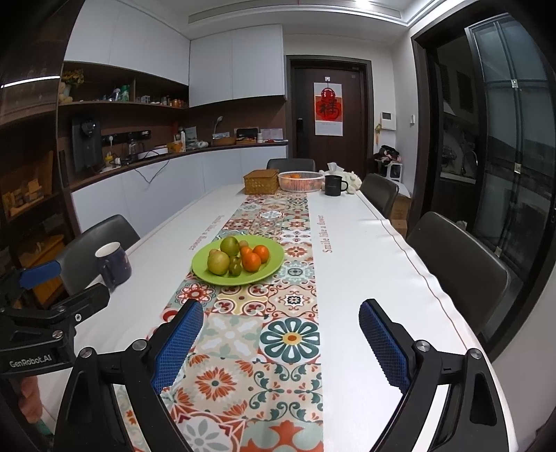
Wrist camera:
Which is closer to where the photo was taken from, the spot at pixel 381,142 or the green plate near 212,276?
1: the green plate near 212,276 2: the spot at pixel 381,142

1

Could you tell me how far apart the black mug near 334,185 and the woven box near 261,181 really are?
1: 0.198 metres 2: 0.361 metres

2

distance from camera to the dark blue mug near 113,266?
1: 0.202 metres 2: 0.392 metres

2

Can you tell me which is farther away, the spot at pixel 262,350 or the woven box near 261,181?
1: the spot at pixel 262,350 2: the woven box near 261,181

2

Less than 0.78 metres between the lens and the black mug near 334,185?
1: Yes 2: No

2

Could you estimate how far the spot at pixel 215,233 is from the camera?
1: 0.987 metres 2: 1.448 metres 3: 0.672 metres

3

Which is nearest the camera out of the spot at pixel 160,180 and the spot at pixel 345,285?
1: the spot at pixel 345,285 2: the spot at pixel 160,180

1

farther from camera: the spot at pixel 384,159 than the spot at pixel 373,242?
1: No 2: Yes

2

